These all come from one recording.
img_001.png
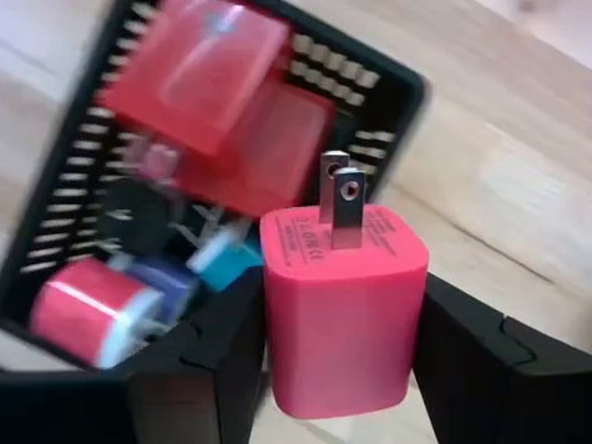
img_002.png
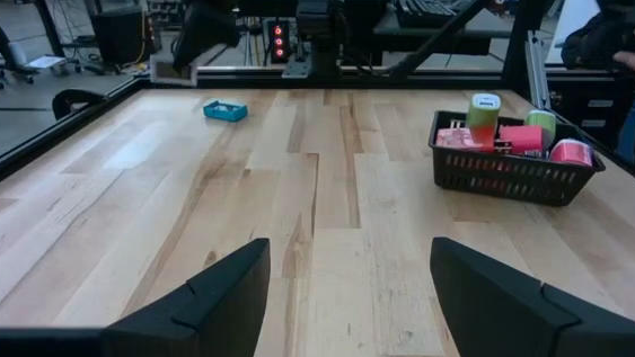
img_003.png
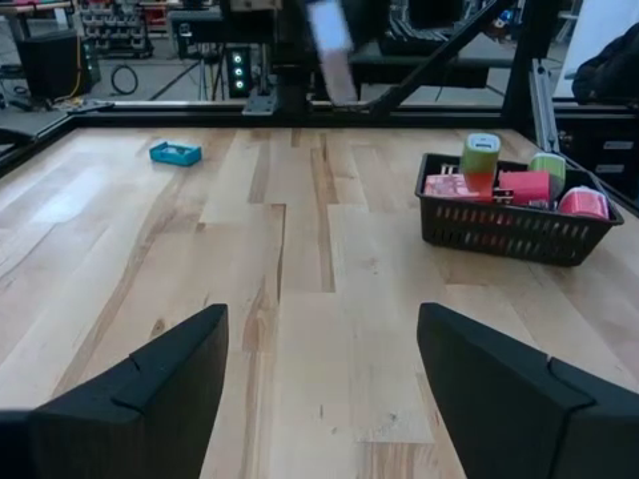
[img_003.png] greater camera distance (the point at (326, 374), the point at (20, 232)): the point at (20, 232)
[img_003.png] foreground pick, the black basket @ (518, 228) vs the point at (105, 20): the black basket @ (518, 228)
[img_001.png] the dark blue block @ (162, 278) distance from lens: 17 cm
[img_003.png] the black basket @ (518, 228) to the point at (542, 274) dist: 4 cm
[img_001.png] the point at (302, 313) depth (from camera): 8 cm
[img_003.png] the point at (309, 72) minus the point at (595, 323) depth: 36 cm
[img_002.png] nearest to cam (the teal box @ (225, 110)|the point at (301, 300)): the point at (301, 300)
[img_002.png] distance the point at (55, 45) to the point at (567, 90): 472 cm
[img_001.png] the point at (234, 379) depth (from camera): 7 cm
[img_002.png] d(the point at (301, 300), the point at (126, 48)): 420 cm
